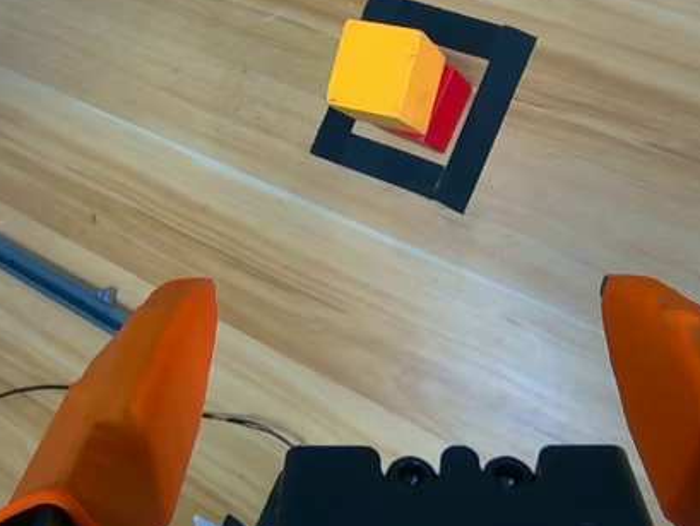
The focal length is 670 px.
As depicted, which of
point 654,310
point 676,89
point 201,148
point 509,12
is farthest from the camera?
point 201,148

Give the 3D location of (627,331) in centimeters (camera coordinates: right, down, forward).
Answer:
(5.5, 1.4, 13.0)

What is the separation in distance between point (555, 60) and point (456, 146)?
0.226ft

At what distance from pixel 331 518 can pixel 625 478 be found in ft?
0.115

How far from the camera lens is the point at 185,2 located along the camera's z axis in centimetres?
44.2

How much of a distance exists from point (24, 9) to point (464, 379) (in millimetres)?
410

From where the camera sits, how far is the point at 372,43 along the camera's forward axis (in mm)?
306

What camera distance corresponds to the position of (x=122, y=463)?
0.099 metres

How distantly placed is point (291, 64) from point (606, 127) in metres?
0.190

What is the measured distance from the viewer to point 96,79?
1.540 feet

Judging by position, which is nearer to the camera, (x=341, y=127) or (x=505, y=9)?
(x=505, y=9)

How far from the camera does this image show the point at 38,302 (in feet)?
1.595

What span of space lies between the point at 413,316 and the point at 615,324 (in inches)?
9.64

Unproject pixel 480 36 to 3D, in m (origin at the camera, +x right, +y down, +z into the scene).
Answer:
(0.072, -0.125, 0.366)

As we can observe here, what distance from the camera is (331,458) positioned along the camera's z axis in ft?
0.270

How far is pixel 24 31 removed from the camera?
496mm

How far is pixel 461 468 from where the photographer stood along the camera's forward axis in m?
0.081

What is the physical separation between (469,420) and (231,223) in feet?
0.618

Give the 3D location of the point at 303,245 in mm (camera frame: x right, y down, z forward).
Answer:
(-27, -10, 406)

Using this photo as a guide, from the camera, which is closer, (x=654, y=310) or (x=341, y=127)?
(x=654, y=310)

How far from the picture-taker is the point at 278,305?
412 millimetres

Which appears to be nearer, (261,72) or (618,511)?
(618,511)

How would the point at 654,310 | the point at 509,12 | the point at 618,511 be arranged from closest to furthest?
the point at 618,511 → the point at 654,310 → the point at 509,12
